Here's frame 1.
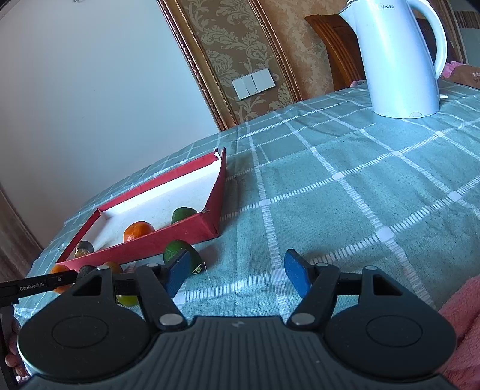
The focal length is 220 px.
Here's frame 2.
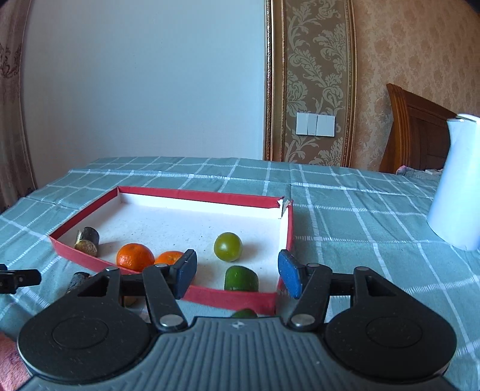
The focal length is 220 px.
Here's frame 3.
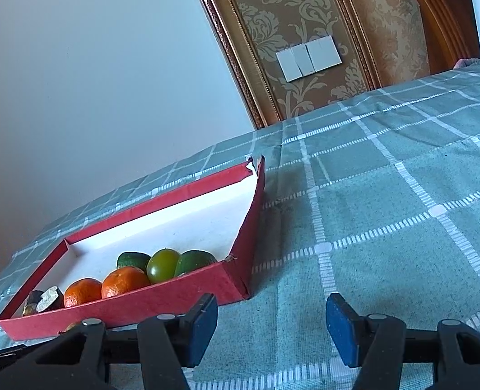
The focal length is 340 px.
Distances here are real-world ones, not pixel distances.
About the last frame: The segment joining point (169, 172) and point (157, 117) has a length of 32.2 centimeters.
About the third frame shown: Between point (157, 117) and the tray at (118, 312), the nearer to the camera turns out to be the tray at (118, 312).
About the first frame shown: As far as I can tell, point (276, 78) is 87.1 centimeters from the camera.
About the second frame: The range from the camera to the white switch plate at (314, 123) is 83.6 centimeters.
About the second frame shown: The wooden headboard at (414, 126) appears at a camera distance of 81.5 centimeters.
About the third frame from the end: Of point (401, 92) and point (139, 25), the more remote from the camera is point (139, 25).
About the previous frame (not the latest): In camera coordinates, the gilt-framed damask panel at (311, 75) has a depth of 75.7 centimeters.
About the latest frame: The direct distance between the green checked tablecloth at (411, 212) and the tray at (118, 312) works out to 24.1 centimeters.
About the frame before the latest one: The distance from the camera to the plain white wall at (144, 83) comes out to 78.3 centimeters.
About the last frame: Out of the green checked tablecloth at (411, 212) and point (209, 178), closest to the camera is the green checked tablecloth at (411, 212).
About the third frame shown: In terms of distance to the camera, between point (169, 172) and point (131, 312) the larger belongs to point (169, 172).
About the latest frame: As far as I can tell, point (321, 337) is 16.7 centimeters from the camera.
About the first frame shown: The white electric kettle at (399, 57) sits 23.8 centimeters from the camera.
